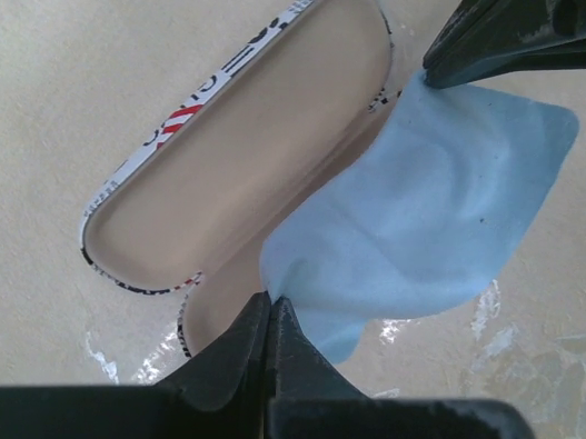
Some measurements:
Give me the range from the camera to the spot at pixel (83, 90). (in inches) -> Roughly 8.2 inches.
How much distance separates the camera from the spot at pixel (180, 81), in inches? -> Roughly 8.3 inches from the viewpoint.
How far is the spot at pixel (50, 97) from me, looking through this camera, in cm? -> 20.7 centimetres or so.
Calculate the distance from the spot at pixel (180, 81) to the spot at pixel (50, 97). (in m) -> Around 0.062 metres, point to point.
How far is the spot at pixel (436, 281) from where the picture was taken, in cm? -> About 16.0 centimetres.
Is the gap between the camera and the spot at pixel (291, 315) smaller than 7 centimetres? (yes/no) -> no
